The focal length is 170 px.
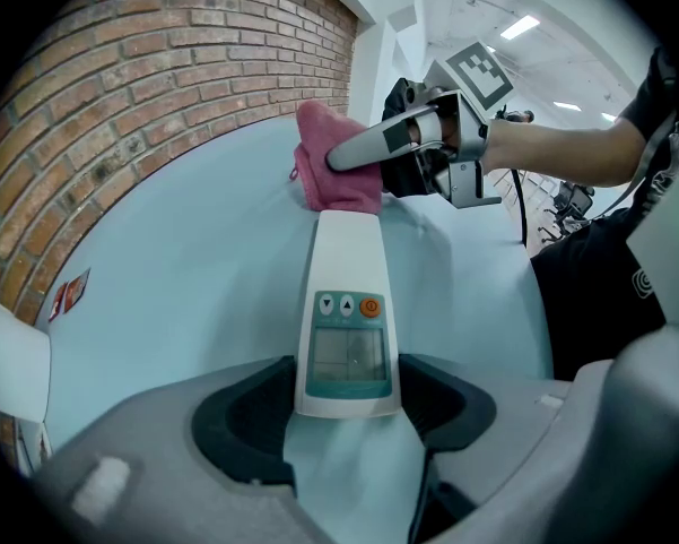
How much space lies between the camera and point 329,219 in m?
0.15

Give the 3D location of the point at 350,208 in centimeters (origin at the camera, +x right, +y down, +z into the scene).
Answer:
(1.1, -6.3, 16.3)

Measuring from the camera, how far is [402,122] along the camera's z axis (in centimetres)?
10.4

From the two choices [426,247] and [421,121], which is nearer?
[421,121]

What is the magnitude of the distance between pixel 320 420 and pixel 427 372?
6.8 cm

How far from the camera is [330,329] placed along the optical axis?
96 millimetres

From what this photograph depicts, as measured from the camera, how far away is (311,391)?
0.08 m

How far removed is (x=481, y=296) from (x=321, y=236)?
0.16m

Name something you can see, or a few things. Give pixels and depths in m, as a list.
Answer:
- pink cloth [349,189]: 0.156 m
- white remote control [345,316]: 0.101 m

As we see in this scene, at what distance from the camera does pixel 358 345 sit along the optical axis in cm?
9.2

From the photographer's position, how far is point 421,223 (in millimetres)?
186

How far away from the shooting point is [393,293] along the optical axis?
0.13 meters

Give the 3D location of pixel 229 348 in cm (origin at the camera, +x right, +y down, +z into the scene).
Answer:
(-7.5, 5.2, 10.0)

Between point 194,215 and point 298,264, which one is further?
point 194,215

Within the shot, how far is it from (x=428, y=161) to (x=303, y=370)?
0.21 meters

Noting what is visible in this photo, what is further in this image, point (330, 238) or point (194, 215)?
point (194, 215)

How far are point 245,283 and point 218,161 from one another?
0.32 m

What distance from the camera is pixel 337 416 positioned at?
0.07 metres
